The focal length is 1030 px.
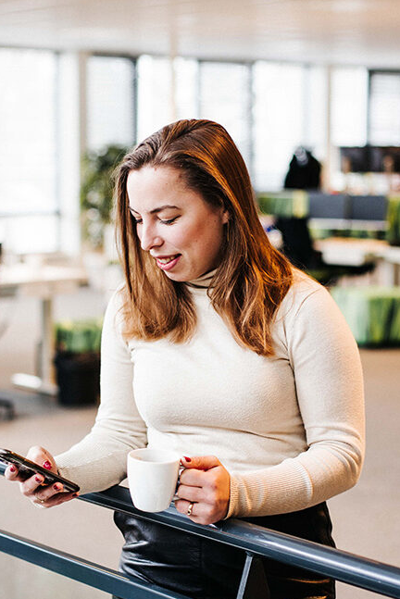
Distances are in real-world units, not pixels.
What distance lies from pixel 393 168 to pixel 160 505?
1005cm

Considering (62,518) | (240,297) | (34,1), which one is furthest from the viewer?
(34,1)

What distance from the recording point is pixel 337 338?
1.52 metres

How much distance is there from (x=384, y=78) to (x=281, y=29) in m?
5.22

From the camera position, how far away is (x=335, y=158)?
15366 mm

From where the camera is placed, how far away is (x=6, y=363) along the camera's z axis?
779cm

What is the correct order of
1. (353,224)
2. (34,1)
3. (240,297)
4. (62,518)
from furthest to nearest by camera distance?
(353,224) → (34,1) → (62,518) → (240,297)

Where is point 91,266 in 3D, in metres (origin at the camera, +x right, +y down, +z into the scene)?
(-1.26, -0.39, 11.95)

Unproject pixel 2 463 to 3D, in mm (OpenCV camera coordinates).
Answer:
(-295, 245, 1529)

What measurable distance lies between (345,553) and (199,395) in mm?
458

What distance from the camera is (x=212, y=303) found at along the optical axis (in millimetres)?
1618

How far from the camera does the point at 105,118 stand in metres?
13.1

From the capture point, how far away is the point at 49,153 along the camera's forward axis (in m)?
12.9

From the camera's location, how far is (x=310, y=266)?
9477mm

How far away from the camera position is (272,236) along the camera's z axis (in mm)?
9926

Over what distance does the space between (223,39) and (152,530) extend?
1080cm

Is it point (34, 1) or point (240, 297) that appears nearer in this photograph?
point (240, 297)

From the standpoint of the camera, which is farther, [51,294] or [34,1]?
[34,1]

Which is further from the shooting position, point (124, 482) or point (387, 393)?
point (387, 393)

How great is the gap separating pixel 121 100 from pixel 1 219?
2246mm

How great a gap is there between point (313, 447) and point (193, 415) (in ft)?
0.64

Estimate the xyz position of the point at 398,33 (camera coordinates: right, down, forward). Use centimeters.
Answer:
(215, -288, 1122)

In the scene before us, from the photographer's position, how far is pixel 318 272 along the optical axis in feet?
32.0
